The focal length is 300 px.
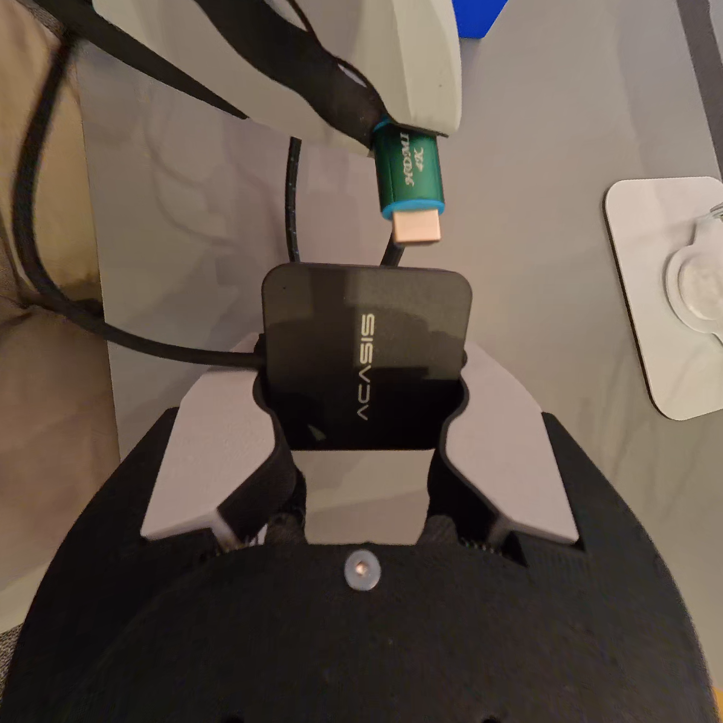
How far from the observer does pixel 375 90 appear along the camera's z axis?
7.7cm

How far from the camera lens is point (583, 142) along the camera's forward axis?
285mm

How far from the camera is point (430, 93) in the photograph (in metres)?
0.08

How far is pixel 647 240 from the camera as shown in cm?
28.5

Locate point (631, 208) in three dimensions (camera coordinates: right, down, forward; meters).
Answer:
(0.254, -0.144, 0.285)

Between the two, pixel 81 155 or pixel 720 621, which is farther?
pixel 720 621

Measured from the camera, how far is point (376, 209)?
23.3 centimetres

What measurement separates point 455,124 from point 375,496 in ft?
0.67

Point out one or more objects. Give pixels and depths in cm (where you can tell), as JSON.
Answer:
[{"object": "thick black cable", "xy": [117, 340]}, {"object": "clear holder", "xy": [665, 293]}, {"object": "beige cushion", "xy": [39, 391], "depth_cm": 20.0}, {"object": "green plug", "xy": [411, 172], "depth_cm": 8.8}, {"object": "grey table", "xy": [548, 156], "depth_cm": 27.5}, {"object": "black switch", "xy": [363, 309], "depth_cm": 8.8}]

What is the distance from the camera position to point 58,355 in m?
0.21

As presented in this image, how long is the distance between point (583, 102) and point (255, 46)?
360 mm

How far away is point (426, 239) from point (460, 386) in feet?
0.15

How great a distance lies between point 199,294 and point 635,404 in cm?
36.3

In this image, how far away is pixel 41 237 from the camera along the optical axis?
22.4 centimetres

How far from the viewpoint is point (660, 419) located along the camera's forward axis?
0.27 metres

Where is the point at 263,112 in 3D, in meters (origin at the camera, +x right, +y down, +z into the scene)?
(-0.031, -0.078, 0.095)

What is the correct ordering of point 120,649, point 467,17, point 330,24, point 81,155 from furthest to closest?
point 467,17 > point 81,155 > point 330,24 > point 120,649

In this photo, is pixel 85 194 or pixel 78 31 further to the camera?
pixel 85 194
